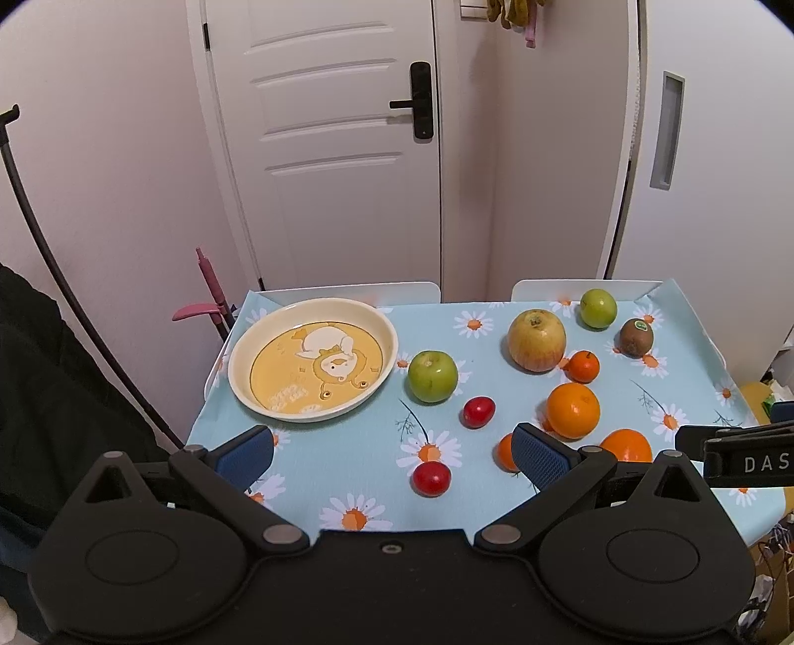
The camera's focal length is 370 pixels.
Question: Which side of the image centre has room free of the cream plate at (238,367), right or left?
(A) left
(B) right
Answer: B

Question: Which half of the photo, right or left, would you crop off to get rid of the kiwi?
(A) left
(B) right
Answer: B

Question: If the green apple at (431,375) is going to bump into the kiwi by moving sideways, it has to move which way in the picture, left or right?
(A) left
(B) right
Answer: B

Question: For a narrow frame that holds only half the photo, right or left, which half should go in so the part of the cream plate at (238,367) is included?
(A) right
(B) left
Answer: B

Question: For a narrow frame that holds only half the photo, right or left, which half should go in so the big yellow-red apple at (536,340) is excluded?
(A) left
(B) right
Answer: A

